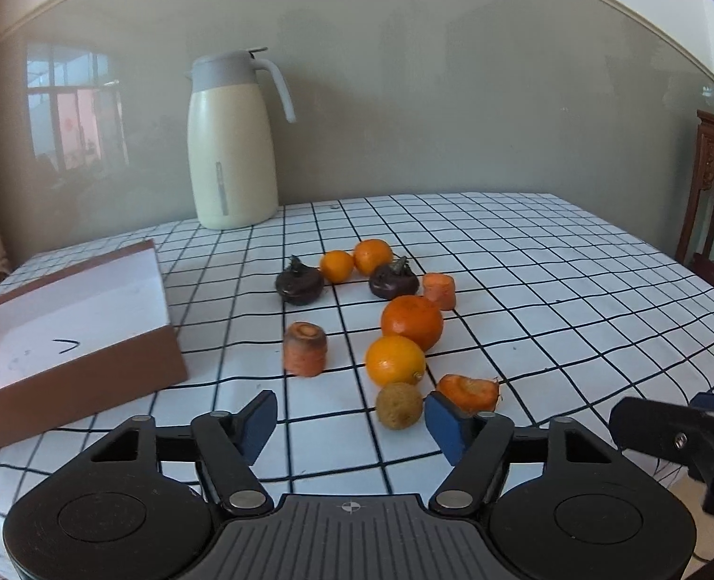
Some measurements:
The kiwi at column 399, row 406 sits 17.9 centimeters from the camera.
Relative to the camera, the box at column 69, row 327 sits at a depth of 27.4 centimeters.
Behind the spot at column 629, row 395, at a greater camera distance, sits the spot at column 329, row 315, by 10.8 centimeters.
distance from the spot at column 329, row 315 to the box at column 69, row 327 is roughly 27.7 centimeters
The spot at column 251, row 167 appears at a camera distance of 47.2 centimeters.
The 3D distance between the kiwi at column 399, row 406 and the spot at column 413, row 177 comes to 53.9 centimeters.
